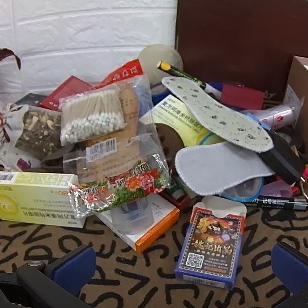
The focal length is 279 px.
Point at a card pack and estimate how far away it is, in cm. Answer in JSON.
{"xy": [208, 247], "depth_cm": 28.0}
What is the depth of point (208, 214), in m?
0.313
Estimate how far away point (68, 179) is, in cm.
26.8
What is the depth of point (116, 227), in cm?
27.8
